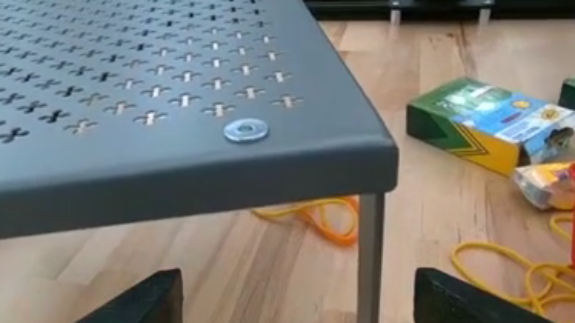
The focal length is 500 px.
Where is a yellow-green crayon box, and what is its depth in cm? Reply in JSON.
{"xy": [506, 131], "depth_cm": 34.4}
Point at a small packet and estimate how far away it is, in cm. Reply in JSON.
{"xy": [545, 180], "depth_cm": 30.2}
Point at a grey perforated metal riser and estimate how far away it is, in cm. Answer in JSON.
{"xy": [3, 103], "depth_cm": 13.2}
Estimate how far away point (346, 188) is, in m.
0.101
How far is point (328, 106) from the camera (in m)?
0.110
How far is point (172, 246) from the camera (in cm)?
32.0
